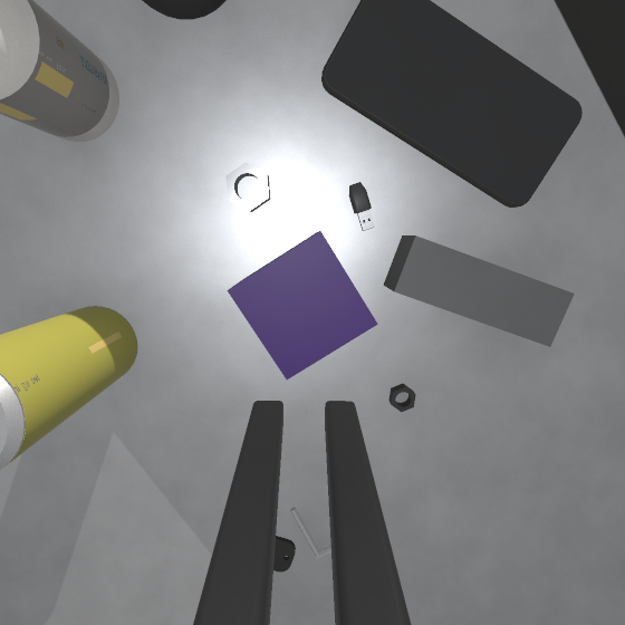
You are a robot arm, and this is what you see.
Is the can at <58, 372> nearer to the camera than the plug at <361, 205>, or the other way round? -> can
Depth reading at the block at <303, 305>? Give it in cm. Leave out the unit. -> 24.6
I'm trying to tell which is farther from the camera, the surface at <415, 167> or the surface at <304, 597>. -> surface at <304, 597>
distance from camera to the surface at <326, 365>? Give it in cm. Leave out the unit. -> 31.5
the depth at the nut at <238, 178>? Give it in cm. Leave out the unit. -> 28.2
